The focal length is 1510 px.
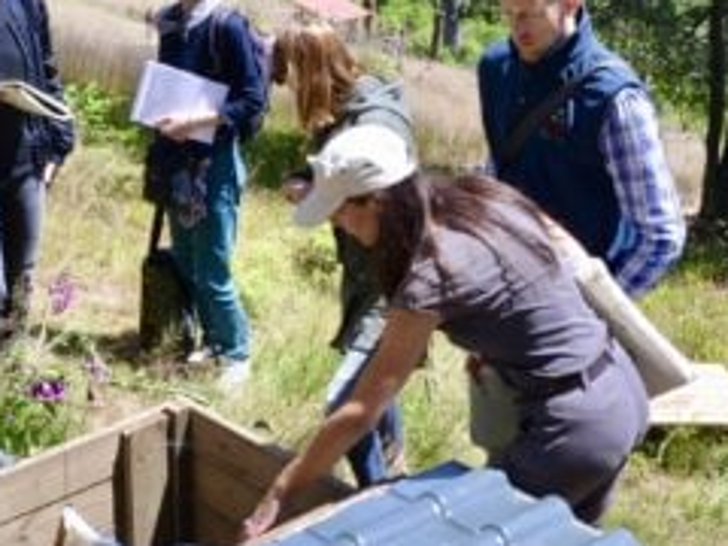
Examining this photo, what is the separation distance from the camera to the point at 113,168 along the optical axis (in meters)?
9.73

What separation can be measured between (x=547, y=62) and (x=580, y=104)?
6.1 inches

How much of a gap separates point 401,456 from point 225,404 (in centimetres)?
88

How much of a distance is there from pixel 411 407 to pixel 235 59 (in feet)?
4.90

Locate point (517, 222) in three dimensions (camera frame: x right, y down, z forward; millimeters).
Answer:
(344, -113, 3430)

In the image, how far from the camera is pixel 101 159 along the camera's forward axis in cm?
982

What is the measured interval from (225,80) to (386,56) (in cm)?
1632

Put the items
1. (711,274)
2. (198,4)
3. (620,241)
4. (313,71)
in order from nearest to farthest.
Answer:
(620,241), (313,71), (198,4), (711,274)

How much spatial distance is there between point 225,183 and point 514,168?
6.25ft

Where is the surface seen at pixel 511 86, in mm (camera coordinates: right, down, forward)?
(409, -521, 4245)

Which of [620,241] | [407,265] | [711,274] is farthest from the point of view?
[711,274]

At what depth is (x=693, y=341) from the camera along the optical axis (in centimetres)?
799

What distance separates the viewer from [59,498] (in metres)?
4.12

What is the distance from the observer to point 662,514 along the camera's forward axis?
17.8ft

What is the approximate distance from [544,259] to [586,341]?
228 mm

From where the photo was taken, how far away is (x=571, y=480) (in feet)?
11.7

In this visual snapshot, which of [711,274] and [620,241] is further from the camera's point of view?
[711,274]

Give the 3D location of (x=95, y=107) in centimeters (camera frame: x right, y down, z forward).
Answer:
(-190, -117, 1059)

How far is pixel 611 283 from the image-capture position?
12.5 feet

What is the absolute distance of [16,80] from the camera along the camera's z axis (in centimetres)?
516

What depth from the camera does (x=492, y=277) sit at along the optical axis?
10.9 ft

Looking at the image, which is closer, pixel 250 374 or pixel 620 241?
pixel 620 241

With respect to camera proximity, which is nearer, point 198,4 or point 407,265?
point 407,265
